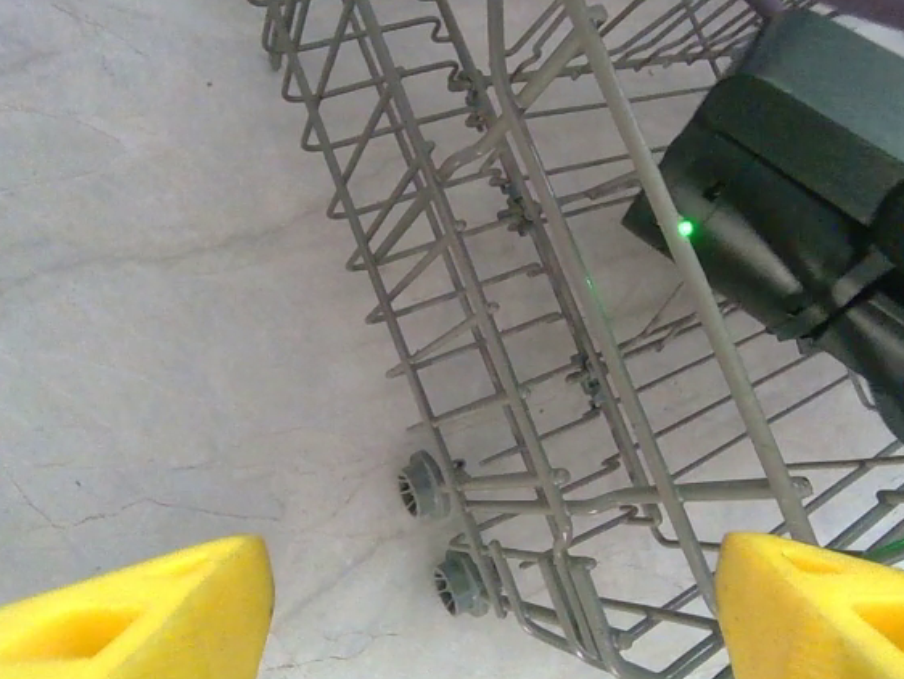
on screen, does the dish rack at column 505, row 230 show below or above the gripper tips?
Above
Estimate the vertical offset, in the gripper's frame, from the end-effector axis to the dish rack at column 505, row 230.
Down by 49 millimeters
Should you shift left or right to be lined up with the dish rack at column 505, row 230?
Right
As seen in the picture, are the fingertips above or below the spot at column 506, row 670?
Above
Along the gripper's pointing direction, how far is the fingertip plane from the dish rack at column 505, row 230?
325 millimeters
